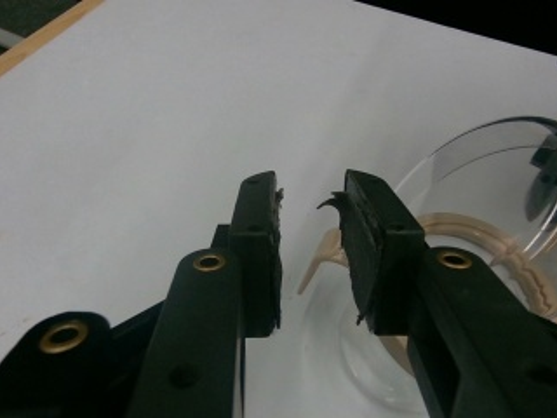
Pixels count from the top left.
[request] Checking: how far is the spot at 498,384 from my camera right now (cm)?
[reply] 4.8
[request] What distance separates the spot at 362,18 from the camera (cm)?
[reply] 43.6
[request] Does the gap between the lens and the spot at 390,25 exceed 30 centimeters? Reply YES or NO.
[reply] YES
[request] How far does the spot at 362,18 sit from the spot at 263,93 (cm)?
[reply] 17.7
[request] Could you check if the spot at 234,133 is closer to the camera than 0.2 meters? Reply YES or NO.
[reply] NO
